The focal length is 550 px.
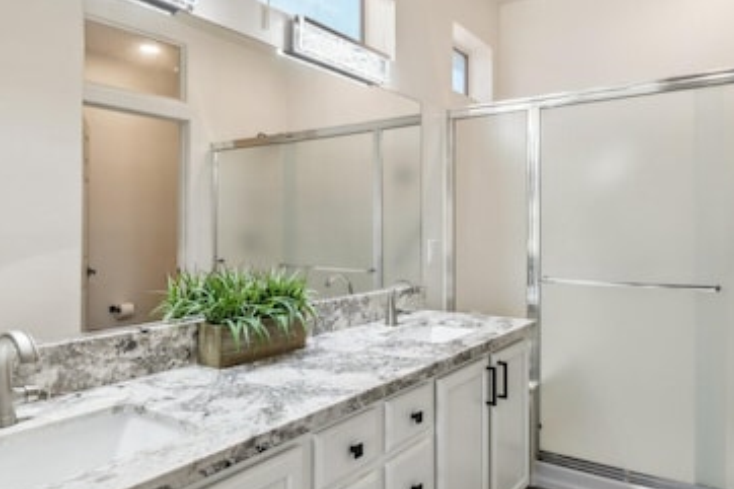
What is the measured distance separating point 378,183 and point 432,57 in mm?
802

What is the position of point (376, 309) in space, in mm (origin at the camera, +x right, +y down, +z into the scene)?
(35, 294, 2544)

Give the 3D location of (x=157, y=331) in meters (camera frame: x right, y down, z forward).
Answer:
(-0.61, 0.25, 1.56)

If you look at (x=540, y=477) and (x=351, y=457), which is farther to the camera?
(x=540, y=477)

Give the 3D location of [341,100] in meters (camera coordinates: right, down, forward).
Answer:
(-0.12, -0.63, 2.39)

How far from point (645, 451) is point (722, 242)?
1005 millimetres

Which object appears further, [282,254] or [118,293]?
[282,254]

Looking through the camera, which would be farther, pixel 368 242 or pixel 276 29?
pixel 368 242

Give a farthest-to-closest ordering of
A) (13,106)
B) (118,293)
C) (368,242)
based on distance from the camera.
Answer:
(368,242)
(118,293)
(13,106)

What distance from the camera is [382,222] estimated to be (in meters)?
2.64

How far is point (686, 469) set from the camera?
257cm

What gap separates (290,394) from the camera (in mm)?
1393

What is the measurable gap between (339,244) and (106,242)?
1.12 meters

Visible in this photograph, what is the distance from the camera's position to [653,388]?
2.64 metres

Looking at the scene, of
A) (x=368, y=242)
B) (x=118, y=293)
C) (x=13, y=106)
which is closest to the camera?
(x=13, y=106)

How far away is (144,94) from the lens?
1.55 metres

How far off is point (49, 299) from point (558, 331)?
7.66 ft

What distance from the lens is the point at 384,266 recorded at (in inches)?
104

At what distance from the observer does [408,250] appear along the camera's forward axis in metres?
2.77

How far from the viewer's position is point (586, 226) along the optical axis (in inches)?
109

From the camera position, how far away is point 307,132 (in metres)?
2.22

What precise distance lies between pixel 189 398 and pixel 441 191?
201 centimetres

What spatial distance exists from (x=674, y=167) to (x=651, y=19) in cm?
115
